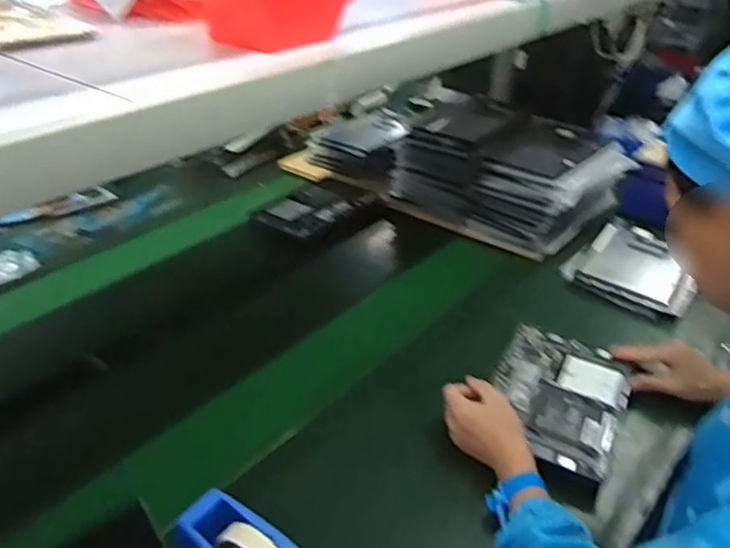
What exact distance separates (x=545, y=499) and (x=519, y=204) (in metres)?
0.646

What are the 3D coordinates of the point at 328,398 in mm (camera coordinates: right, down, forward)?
(-53, 179, 877)

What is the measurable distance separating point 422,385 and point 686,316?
19.11 inches

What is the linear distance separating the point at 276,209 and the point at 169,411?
528 mm

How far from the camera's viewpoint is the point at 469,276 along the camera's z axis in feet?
3.701

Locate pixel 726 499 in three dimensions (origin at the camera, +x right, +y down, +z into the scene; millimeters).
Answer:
(316, 197, 545)

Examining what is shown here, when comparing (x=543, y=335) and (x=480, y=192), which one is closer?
(x=543, y=335)

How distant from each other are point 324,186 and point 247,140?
26.1cm

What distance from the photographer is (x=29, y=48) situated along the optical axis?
25.55 inches

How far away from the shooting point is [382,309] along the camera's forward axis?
106.1cm

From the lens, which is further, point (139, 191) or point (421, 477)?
point (139, 191)

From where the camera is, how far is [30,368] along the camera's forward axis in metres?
0.878

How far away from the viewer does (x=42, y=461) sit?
0.825m

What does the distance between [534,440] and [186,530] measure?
43.5cm

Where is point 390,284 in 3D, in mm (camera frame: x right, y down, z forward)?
(47, 20, 1127)

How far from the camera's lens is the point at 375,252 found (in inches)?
50.42

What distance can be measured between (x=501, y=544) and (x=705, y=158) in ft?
1.420

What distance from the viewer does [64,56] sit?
642 millimetres

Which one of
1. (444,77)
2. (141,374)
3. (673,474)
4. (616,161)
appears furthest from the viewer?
(444,77)

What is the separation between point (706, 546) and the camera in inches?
20.46

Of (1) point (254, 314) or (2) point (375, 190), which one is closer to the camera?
(1) point (254, 314)

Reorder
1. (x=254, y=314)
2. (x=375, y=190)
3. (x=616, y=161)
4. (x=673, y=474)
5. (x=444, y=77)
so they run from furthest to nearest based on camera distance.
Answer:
(x=444, y=77), (x=375, y=190), (x=616, y=161), (x=254, y=314), (x=673, y=474)

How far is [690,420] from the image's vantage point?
84.3 centimetres
